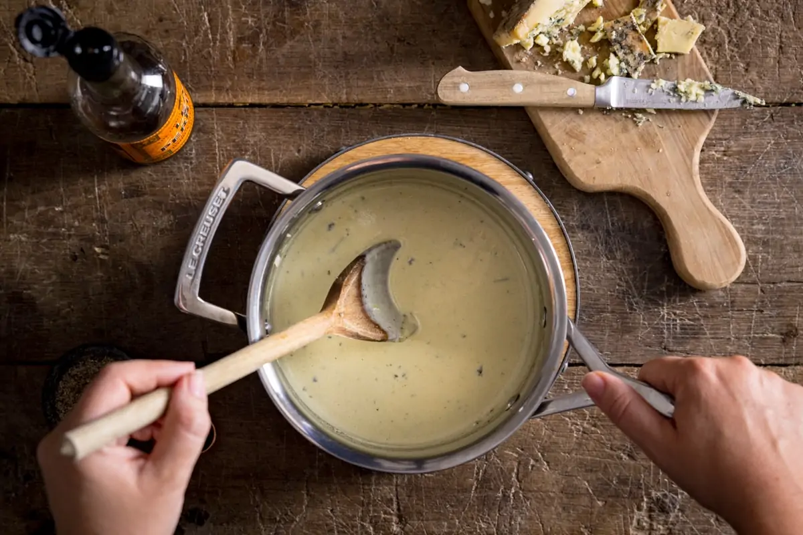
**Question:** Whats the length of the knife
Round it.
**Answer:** 22 cm.

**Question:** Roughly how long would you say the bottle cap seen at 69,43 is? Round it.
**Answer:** 6 cm.

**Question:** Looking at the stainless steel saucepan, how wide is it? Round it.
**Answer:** 19 cm.

